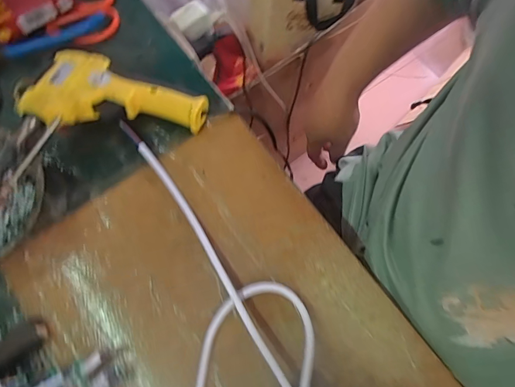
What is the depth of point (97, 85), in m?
0.33
